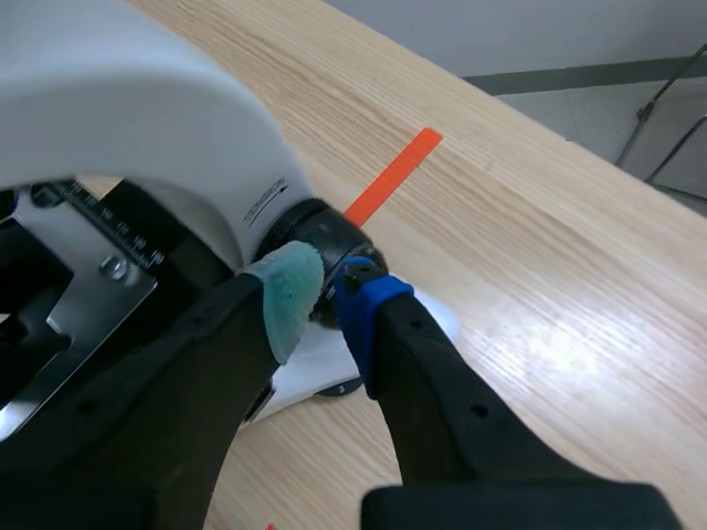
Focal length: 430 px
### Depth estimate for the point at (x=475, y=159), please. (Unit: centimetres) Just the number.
38.9

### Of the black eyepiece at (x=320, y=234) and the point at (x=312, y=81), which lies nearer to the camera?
black eyepiece at (x=320, y=234)

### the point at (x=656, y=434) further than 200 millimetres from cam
yes

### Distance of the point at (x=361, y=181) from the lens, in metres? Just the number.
0.387

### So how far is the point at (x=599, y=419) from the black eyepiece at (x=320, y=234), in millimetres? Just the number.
249

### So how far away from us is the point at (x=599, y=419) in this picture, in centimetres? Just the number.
30.5

